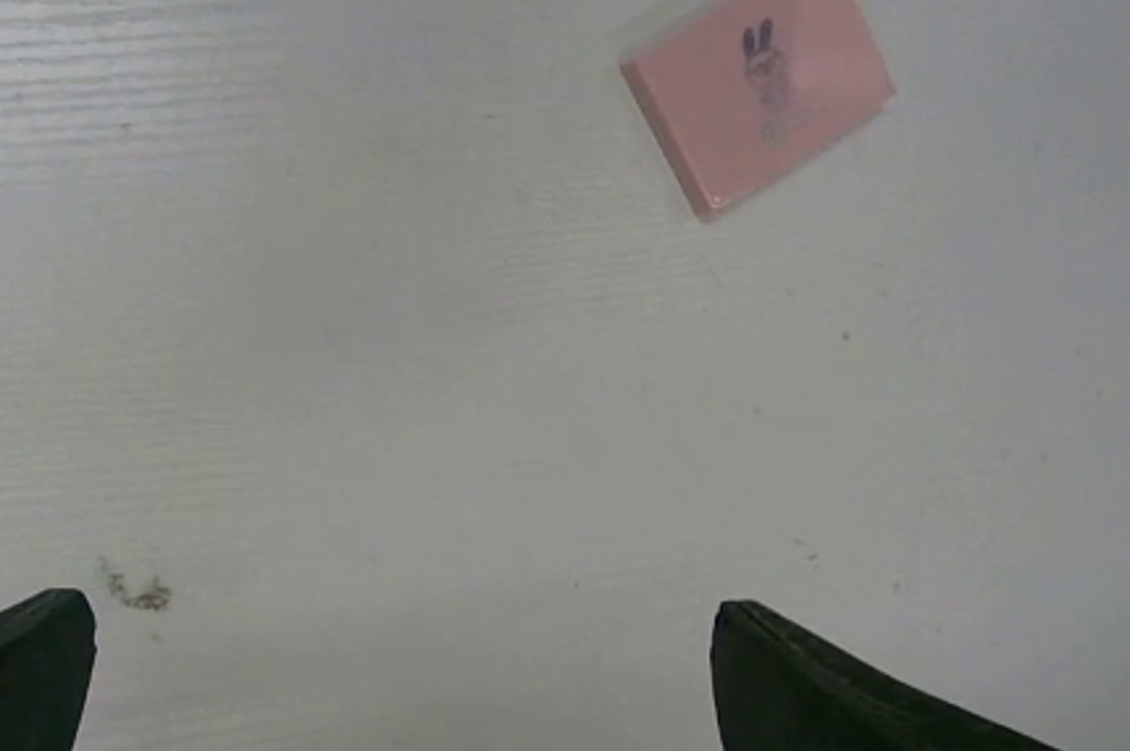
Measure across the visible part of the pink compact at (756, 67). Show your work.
Actual span ≈ 5.2 cm
Edges: (717, 4), (809, 154)
Apparent span = √((809 − 717)² + (154 − 4)²) = 176 px
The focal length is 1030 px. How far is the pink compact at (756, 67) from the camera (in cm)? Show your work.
Depth = focal length × actual span ÷ apparent span = 1030 × 5.2 ÷ 176 = 30.4 cm
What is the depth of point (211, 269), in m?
0.284
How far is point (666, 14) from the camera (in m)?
0.305
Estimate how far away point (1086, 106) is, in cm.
34.3
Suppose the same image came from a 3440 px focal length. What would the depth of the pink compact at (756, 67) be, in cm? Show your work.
Depth = focal length × actual span ÷ apparent span = 3440 × 5.2 ÷ 176 = 101.6 cm
